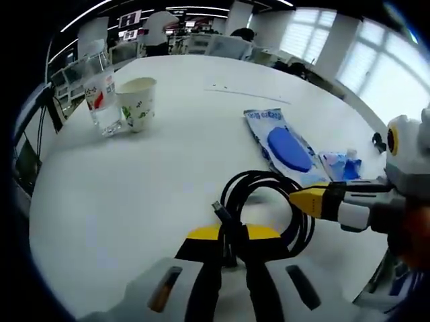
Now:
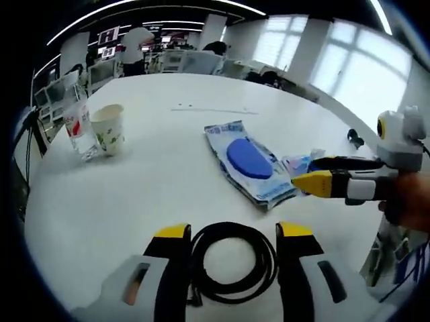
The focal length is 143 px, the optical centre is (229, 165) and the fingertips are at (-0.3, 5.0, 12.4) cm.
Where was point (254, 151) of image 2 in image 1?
[294, 141]
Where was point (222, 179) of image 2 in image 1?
[264, 166]
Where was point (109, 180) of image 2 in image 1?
[135, 159]
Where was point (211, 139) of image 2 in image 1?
[251, 123]
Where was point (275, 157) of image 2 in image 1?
[313, 150]
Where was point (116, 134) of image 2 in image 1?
[146, 108]
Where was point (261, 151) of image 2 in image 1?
[299, 143]
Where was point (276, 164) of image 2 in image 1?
[314, 158]
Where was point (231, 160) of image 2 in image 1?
[272, 148]
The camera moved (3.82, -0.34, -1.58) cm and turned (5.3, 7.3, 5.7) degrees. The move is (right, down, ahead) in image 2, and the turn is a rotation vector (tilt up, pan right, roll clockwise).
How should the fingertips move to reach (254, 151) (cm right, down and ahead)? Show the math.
Match in image 1: (294, 141)
Lens distortion: too large to triangulate
Depth by eye ≈ 29.9 cm
Right of the camera ≈ 5.4 cm
Down from the camera ≈ -3.0 cm
From the fingertips = (right, down, depth) - fingertips = (5.4, -3.0, 29.9) - (-0.3, 5.0, 12.4) = (5.7, -8.0, 17.5) cm
Between the fingers? no
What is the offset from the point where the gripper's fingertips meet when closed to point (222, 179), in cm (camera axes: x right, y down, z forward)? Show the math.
Match in image 1: (264, 166)
Lens distortion: small
With the camera's turn undone = (264, 166) rotated by (-5.3, -7.3, -5.7) degrees = (246, 177)
Disparity in x = 246 - 222 = 24 px
Pixels from centre = 246 - 229 = 17 px
Depth = (focal length * move right - pixels from centre * move ahead) / disparity = (143 * 3.82 - 17 * (-1.58)) / 24 = (546.26 - (-26.86)) / 24 = 573.12 / 24 = 23.9 cm
Right of the camera = (x - centre x) * depth / focal length = (222 - 229) * 23.9 / 143 = -1.2 cm
Down from the camera = (y - centre y) * depth / focal length = (179 - 165) * 23.9 / 143 = 2.3 cm
From the fingertips = (right, down, depth) - fingertips = (-1.2, 2.3, 23.9) - (-0.3, 5.0, 12.4) = (-0.9, -2.7, 11.5) cm
Between the fingers? no
